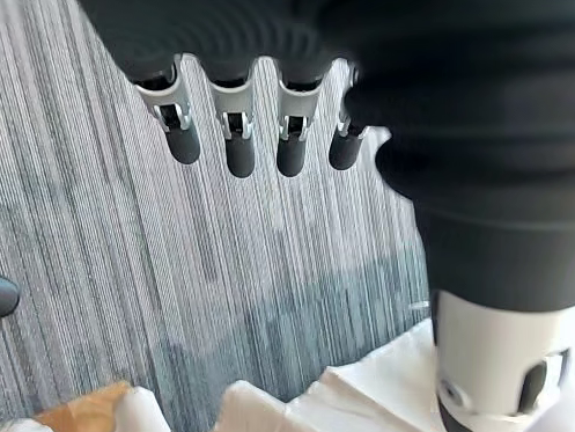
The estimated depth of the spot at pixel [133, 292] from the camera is 26 inches.
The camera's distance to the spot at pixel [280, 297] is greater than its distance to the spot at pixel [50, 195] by 8 inches.
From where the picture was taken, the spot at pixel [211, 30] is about 3 inches away.
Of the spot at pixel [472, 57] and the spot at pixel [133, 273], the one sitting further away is the spot at pixel [133, 273].
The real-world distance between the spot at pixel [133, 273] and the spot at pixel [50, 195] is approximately 7 inches.
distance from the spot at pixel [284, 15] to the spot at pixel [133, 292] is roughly 27 inches
